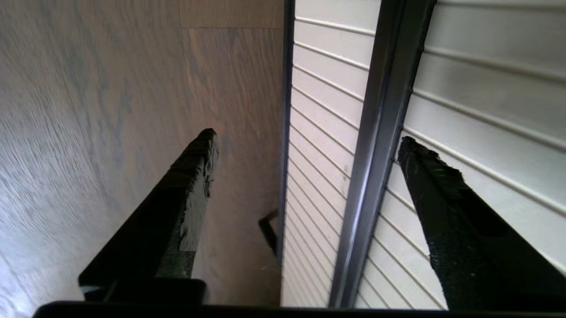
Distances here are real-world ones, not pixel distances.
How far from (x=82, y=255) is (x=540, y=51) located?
54.1 centimetres

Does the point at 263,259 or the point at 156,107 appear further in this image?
the point at 263,259

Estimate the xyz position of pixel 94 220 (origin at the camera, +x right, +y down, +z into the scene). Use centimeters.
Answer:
(-27.3, 8.7, 40.8)

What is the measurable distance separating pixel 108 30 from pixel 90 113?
100 millimetres

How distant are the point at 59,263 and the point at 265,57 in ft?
1.389

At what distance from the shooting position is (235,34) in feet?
1.175

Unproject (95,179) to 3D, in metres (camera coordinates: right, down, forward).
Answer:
(-0.253, 0.026, 0.380)

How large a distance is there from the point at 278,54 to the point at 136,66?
17.8 centimetres

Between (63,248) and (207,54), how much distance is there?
345 mm

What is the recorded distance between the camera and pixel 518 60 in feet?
0.307

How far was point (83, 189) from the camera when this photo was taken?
0.380m

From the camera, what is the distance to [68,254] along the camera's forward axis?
416 mm

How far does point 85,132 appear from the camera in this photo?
34.7 centimetres

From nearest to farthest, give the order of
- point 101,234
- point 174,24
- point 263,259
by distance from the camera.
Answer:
point 174,24, point 101,234, point 263,259

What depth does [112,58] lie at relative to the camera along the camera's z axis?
0.321 m

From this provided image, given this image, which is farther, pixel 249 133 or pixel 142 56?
pixel 249 133

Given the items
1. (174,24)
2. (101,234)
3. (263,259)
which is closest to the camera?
(174,24)

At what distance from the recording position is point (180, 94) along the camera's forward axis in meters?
0.368

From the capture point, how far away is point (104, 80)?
1.079ft

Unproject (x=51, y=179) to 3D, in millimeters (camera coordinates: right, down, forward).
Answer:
(-294, 25, 358)

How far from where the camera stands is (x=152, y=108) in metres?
0.364

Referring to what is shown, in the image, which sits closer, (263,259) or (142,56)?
(142,56)

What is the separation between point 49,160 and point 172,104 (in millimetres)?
162
